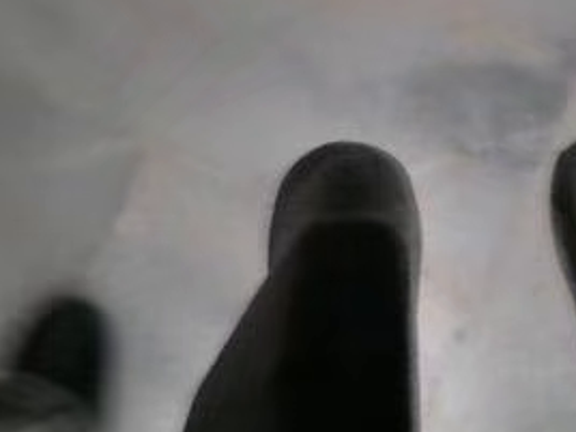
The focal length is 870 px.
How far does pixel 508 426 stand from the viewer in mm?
684

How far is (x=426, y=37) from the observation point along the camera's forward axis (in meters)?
0.675

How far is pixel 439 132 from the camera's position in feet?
2.221

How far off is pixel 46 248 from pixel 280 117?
0.198 metres

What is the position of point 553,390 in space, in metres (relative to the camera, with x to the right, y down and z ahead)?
(0.211, 0.138, 0.685)

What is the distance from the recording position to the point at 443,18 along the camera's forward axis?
67.6cm

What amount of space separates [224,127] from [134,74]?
7.9 centimetres

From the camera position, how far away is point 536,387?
685 millimetres

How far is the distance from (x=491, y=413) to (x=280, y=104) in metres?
0.292

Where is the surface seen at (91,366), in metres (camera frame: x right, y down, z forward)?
(-0.142, 0.109, 0.661)

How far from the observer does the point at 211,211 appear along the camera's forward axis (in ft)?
2.190

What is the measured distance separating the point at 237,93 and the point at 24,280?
20.8cm

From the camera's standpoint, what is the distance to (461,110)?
67.8 centimetres

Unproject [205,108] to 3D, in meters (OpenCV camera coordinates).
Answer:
(-0.062, -0.082, 0.666)

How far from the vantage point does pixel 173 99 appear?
0.665 meters

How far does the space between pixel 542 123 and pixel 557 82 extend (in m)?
0.036

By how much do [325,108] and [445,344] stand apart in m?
0.207

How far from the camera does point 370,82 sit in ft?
2.210
